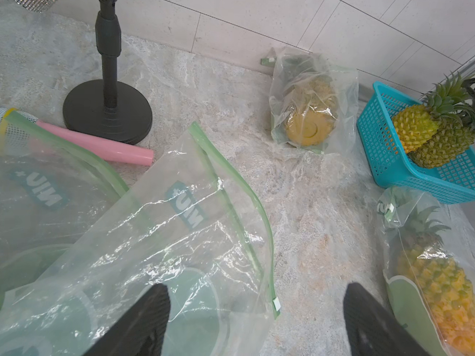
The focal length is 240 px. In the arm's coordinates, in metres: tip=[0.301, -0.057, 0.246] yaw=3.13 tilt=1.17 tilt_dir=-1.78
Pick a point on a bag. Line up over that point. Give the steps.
Bag: at (315, 88)
Going straight down, the gripper lands at: (167, 328)
Error right in the picture ≈ 0.161 m
Error up in the picture ≈ 0.325 m
Picture right, in the arm's axes = (cos(yaw), sin(yaw)) = (cos(3.13), sin(3.13)) = (-1.000, 0.012)
Picture up, in the arm's axes = (-sin(yaw), cos(yaw)) = (-0.012, -1.000)
Move = error right · picture right + error up · picture up = 0.161 · (-1.000, 0.012) + 0.325 · (-0.012, -1.000) = (-0.165, -0.323) m
New position = tip + move = (0.301, -0.057) + (-0.165, -0.323) = (0.136, -0.380) m
Distance to move = √((-0.165)² + (-0.323)²) = 0.363 m
Lined up already (within 0.02 m)? 0.363 ≥ 0.02, so no
